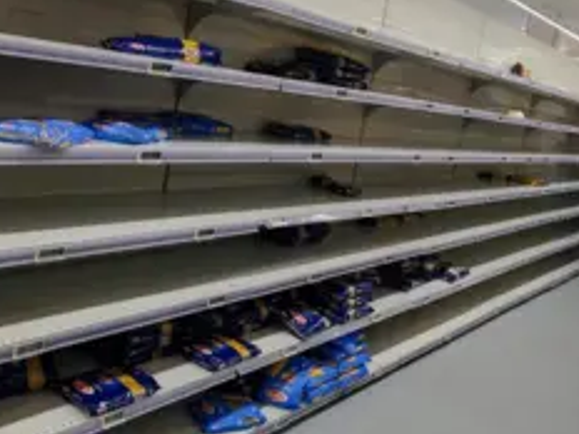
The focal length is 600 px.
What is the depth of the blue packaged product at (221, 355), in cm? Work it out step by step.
Edge pixels: (191, 361), (251, 341)
Real span ≈ 24.7 cm
Span in pixels = √((251 - 191)² + (361 - 341)²) = 63 px
Distance = focal length · real span / span in pixels = 600 · 24.7 / 63 = 235.2 cm
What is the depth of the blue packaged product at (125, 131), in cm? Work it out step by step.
Edge pixels: (91, 128), (167, 137)
Real span ≈ 24.2 cm
Span in pixels = √((167 - 91)² + (137 - 128)²) = 77 px
Distance = focal length · real span / span in pixels = 600 · 24.2 / 77 = 188.6 cm
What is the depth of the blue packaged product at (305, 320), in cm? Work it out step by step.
Edge pixels: (285, 328), (320, 311)
Real span ≈ 17.5 cm
Span in pixels = √((320 - 285)² + (328 - 311)²) = 39 px
Distance = focal length · real span / span in pixels = 600 · 17.5 / 39 = 269.2 cm
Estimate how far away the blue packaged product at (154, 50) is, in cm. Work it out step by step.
Edge pixels: (100, 41), (221, 56)
Real span ≈ 40.4 cm
Span in pixels = √((221 - 100)² + (56 - 41)²) = 122 px
Distance = focal length · real span / span in pixels = 600 · 40.4 / 122 = 198.7 cm
